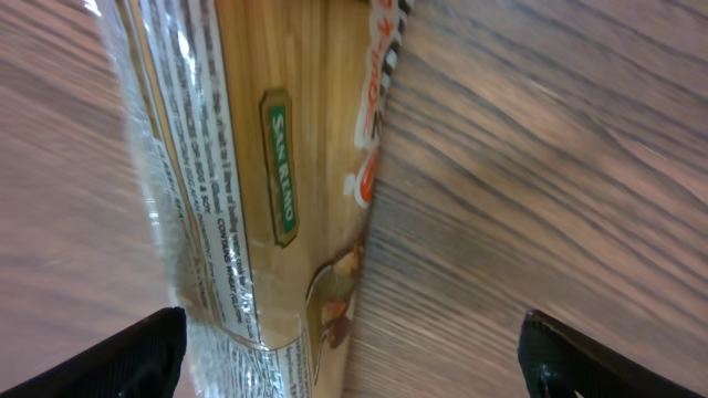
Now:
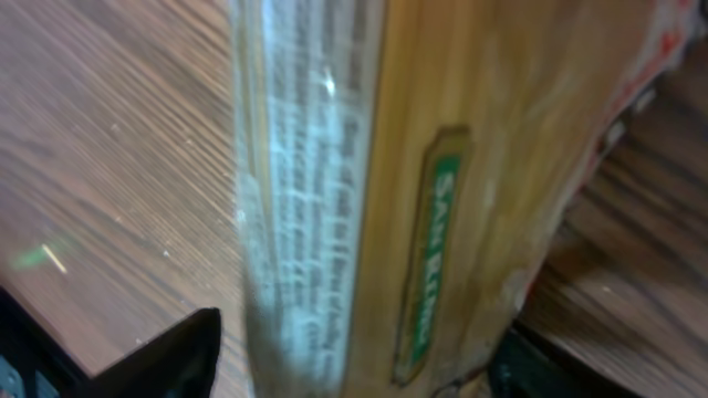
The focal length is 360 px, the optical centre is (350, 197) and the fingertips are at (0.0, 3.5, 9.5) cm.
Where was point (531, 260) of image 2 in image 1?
[355, 164]
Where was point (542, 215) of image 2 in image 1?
[348, 131]
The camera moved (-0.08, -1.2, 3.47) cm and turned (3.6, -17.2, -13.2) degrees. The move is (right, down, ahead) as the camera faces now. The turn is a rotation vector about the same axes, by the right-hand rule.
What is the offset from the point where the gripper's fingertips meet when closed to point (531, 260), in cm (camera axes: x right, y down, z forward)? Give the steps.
In image 1: (355, 164)
Lens distortion: small
With the camera's turn undone = (355, 164) rotated by (-3.6, 17.2, 13.2) degrees = (471, 201)
Shift in x = 471 - 531 = -60 px
Pixels from centre = 471 - 350 = 121 px
Depth = (focal length * move right - pixels from centre * move ahead) / shift = (360 * (-0.08) - 121 * 3.47) / (-60) = (-28.8 - 419.87) / (-60) = -448.67 / (-60) = 7.5 cm
Right of the camera = (x - centre x) * depth / focal length = (531 - 350) * 7.5 / 360 = 3.8 cm
Down from the camera = (y - centre y) * depth / focal length = (260 - 197) * 7.5 / 360 = 1.3 cm
From the fingertips = (right, down, depth) - fingertips = (3.8, 1.3, 7.5) - (0.0, 3.5, 9.5) = (3.8, -2.2, -2.0) cm
Is that point where the fingertips would close? no
